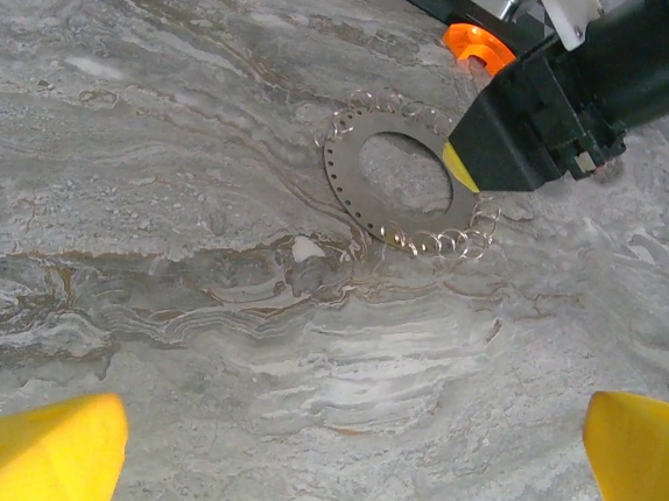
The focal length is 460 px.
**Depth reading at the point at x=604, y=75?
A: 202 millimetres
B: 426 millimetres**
A

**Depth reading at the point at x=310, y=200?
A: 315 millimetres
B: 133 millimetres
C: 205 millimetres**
A

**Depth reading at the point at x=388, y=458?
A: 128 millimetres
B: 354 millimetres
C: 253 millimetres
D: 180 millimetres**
C

